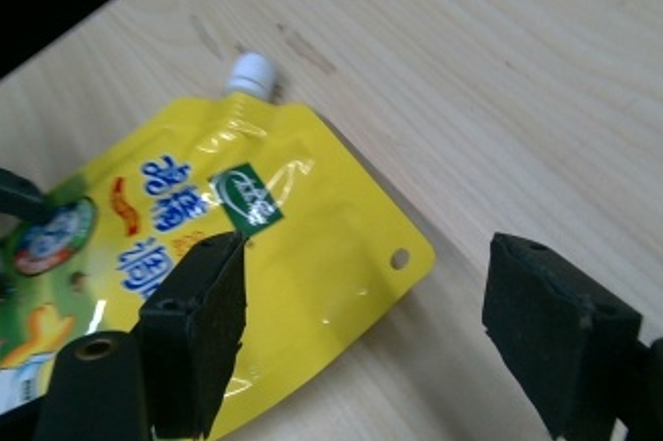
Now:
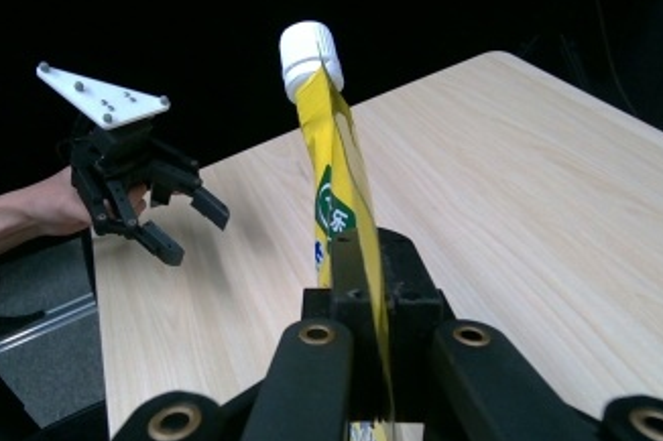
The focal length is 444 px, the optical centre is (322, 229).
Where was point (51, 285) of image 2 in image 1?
out of view
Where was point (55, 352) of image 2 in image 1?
hidden
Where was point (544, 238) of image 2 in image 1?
out of view
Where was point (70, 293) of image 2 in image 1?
hidden
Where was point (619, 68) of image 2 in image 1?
out of view
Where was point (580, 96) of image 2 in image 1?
out of view
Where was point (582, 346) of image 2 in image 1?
out of view
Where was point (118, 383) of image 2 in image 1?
out of view
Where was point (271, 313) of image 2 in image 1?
hidden
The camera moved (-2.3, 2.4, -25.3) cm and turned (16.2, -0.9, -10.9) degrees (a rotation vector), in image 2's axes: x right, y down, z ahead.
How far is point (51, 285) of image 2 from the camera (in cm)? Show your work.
In image 1: out of view, so can't triangulate
Depth ≈ 139.8 cm
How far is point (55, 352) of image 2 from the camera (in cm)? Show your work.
In image 1: hidden, so can't triangulate
Depth ≈ 122.5 cm
